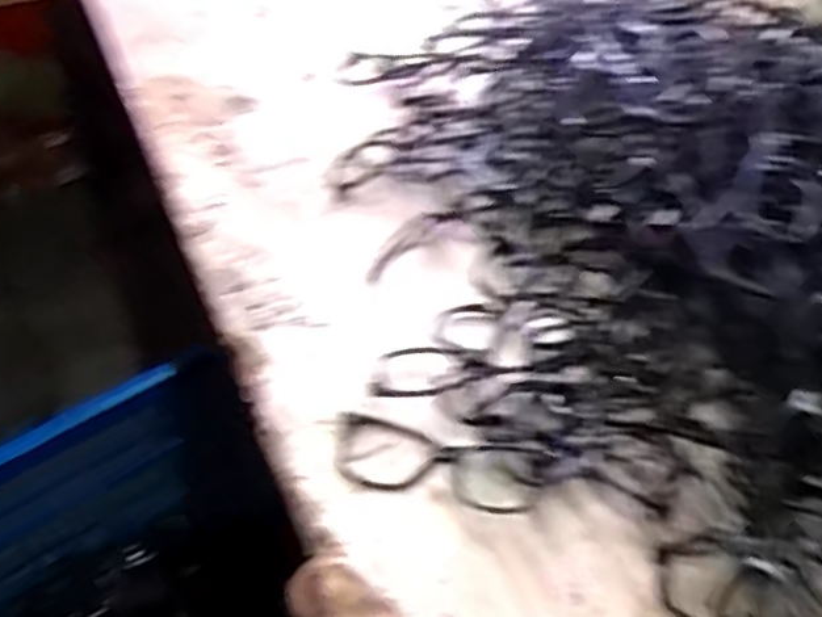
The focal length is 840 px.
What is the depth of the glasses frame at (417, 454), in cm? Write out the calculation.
Endpoints: (336, 443), (539, 494)
Physical size ≈ 13.8 cm
Size in pixels = √((539 − 336)² + (494 − 443)²) = 209 px
Distance = focal length × physical size / size in pixels = 840 × 13.8 / 209 = 55.5 cm
